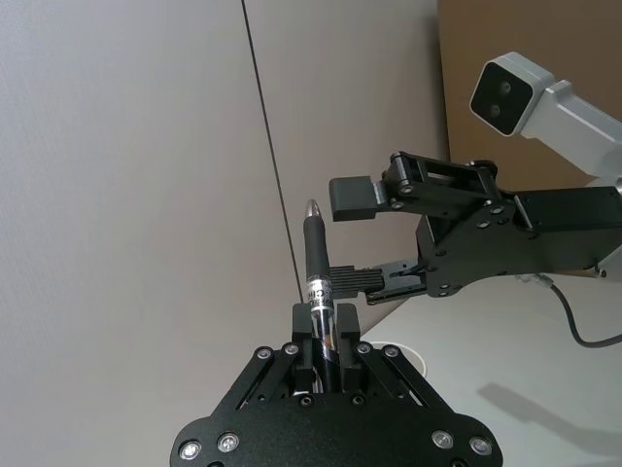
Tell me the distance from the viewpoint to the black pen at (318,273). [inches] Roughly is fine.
Looks like 7 in.
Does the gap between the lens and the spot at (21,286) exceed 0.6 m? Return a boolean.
false
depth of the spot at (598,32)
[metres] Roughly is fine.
Around 0.53 m.
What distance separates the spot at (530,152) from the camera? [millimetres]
Its depth is about 645 mm.
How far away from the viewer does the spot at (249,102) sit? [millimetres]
Its depth is about 436 mm.
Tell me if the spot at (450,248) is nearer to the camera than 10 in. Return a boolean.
true
